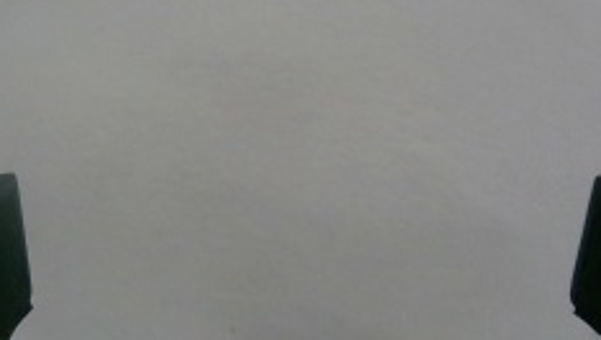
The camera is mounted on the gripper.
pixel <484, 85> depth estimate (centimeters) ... 20.5
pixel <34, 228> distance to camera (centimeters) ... 15.7
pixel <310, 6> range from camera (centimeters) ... 21.5
